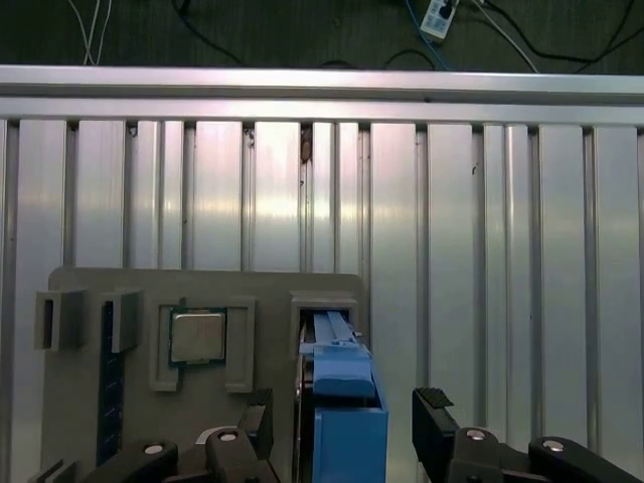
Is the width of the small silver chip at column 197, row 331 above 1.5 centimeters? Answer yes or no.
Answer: yes
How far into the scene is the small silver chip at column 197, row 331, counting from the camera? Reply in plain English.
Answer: That's 25.1 centimeters.
